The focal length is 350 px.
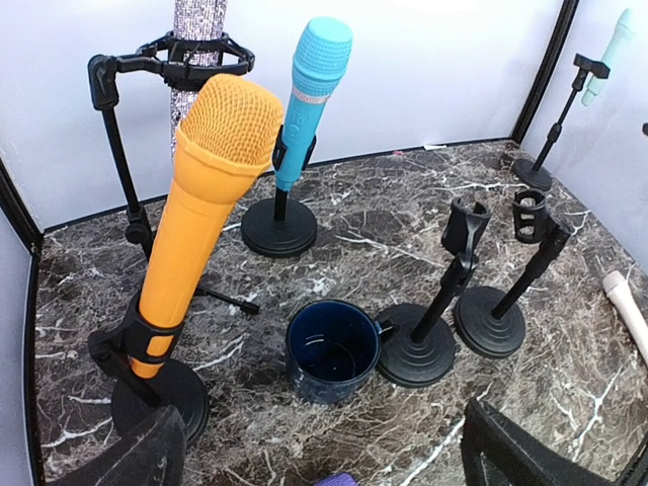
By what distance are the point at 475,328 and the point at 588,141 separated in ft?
2.220

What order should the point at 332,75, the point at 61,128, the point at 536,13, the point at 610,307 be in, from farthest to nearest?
the point at 536,13, the point at 610,307, the point at 61,128, the point at 332,75

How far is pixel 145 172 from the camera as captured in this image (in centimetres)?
51.4

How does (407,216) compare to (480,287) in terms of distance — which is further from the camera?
(407,216)

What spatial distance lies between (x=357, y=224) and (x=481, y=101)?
492 mm

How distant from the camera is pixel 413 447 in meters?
0.321

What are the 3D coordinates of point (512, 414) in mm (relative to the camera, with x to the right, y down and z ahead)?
(243, 209, 345)

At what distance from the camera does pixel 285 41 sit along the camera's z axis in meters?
0.458

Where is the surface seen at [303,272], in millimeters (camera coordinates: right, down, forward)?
(-16, 38, 465)

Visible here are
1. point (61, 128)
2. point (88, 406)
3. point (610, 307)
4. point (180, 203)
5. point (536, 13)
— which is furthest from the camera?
point (536, 13)

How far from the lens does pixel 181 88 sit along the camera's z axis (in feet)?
0.794

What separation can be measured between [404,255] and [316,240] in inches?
5.20

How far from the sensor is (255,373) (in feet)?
1.201

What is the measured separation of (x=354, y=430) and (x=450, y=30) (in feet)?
2.230

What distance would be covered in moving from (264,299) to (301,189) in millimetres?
222

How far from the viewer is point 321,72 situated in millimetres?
250

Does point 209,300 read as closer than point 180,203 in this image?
No

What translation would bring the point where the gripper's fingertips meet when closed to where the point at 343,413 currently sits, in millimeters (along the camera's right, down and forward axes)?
(28, 127, 251)

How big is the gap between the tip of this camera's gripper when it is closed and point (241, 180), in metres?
0.109

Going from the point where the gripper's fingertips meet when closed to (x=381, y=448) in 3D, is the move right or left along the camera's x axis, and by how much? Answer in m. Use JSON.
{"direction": "right", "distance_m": 0.067}

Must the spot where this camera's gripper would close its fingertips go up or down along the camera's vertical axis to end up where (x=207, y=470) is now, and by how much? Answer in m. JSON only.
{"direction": "down", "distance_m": 0.172}

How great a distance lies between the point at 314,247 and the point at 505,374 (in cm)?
31.9

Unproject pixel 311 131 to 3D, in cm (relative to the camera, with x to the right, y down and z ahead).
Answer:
(-0.4, -11.1, 32.8)

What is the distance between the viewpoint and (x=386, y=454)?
1.034 feet

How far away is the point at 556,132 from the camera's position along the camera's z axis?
605mm

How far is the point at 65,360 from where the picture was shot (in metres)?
0.335
